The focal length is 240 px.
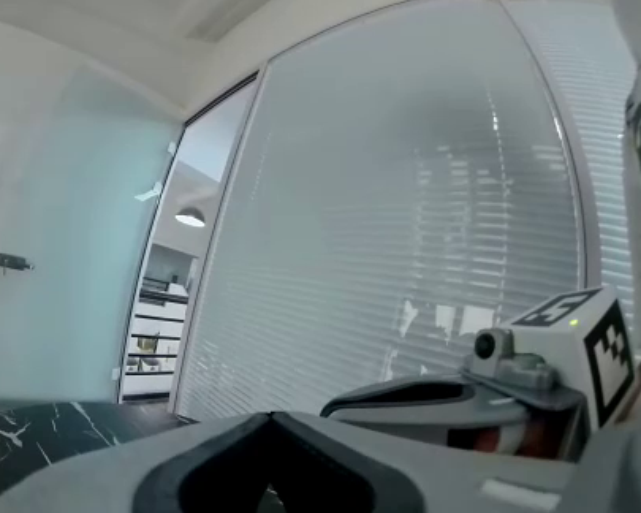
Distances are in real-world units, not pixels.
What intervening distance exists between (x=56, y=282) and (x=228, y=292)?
50.70 inches

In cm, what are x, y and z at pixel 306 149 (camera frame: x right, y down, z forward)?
(-4.0, -36.6, 80.6)

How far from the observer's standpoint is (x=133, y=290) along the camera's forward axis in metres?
1.393

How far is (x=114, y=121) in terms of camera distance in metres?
1.225

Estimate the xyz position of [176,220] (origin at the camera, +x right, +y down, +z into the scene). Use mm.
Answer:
(-1389, -398, 2090)

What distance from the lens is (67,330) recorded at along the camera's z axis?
949 mm

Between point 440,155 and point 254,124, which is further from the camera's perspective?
point 254,124

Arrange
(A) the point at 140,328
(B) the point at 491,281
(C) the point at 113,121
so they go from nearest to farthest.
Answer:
(B) the point at 491,281, (C) the point at 113,121, (A) the point at 140,328

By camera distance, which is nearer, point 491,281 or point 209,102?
point 491,281

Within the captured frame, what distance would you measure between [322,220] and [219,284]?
0.447 meters

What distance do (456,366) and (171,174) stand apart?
2089 mm

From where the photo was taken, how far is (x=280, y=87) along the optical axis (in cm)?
103.2

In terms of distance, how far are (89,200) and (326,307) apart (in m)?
1.665

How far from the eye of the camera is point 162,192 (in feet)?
5.224

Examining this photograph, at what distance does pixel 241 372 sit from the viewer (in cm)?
64.5

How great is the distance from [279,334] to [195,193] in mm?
2189

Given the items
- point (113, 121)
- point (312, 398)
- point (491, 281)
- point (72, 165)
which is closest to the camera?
point (491, 281)

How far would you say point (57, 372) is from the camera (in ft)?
2.776

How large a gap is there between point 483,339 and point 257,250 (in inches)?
27.75

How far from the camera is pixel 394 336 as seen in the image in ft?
1.616

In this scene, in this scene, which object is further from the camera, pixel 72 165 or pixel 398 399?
pixel 72 165

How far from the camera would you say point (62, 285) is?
0.953 meters

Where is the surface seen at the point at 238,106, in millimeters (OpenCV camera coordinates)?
(-519, -1058, 1497)
